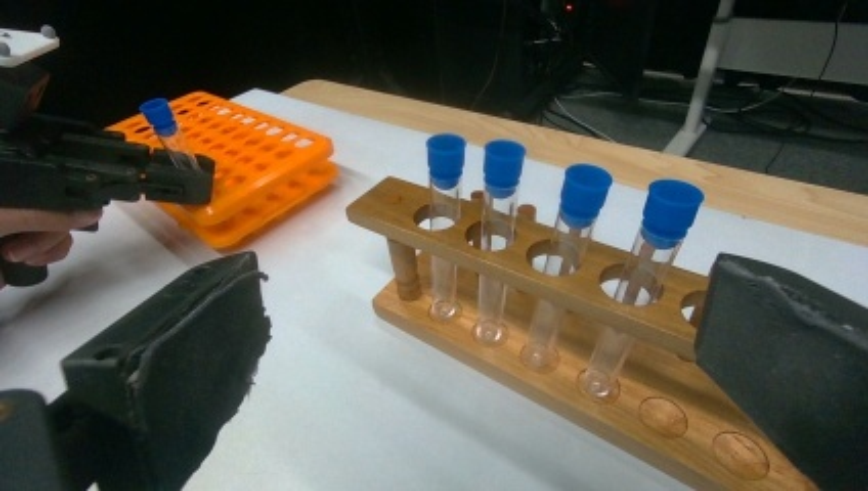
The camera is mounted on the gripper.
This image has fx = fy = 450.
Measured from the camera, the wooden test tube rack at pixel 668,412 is 19.9 cm away.
